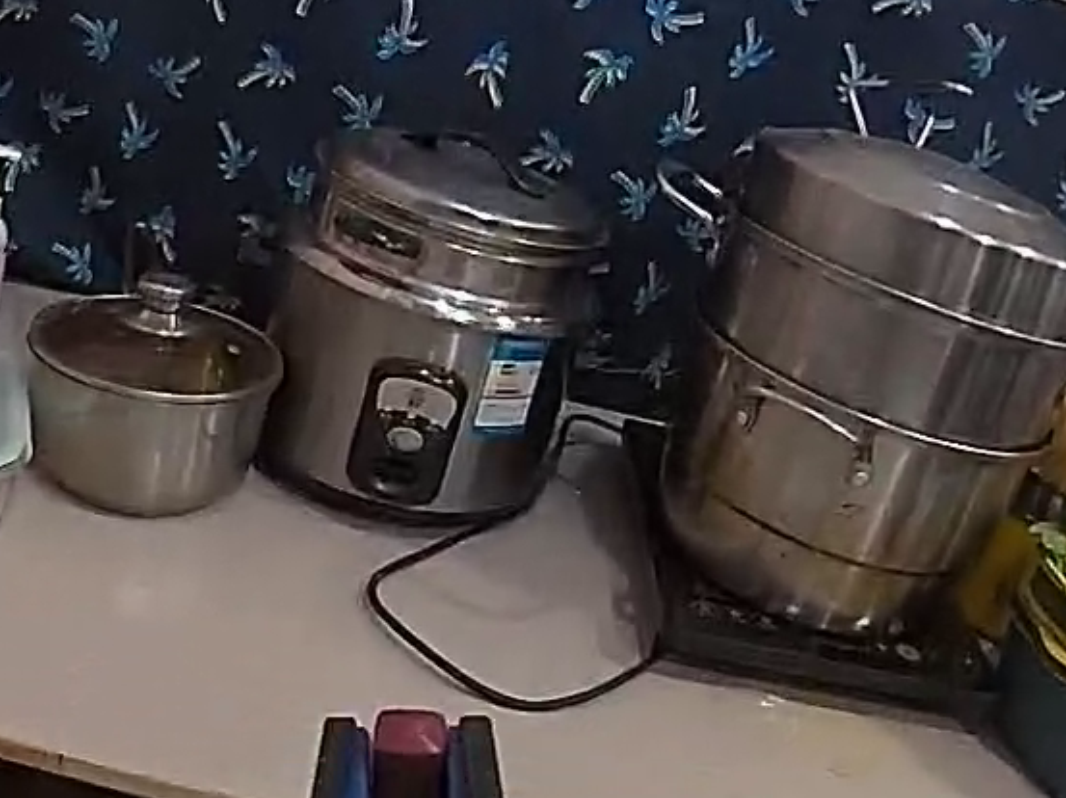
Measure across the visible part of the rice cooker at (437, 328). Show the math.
Real size ≈ 22.4 cm
Edges: (275, 292), (570, 359)
Apparent size = √((570 − 275)² + (359 − 292)²) = 303 px
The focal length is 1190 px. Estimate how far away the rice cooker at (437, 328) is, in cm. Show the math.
Depth = focal length × real size / apparent size = 1190 × 22.4 / 303 = 88.0 cm
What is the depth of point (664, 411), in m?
1.19
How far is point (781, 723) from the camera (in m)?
0.78
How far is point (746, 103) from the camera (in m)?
1.01
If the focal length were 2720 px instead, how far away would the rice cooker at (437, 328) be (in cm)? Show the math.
Depth = focal length × real size / apparent size = 2720 × 22.4 / 303 = 201.1 cm
